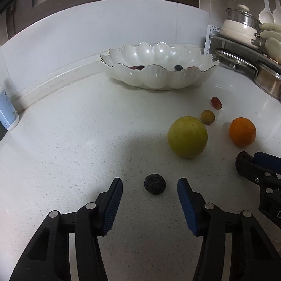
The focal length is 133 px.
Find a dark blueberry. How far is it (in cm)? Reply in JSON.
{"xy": [155, 184], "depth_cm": 13.0}
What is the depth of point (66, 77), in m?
0.301
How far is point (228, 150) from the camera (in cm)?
16.7
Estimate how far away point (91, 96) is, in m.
0.260
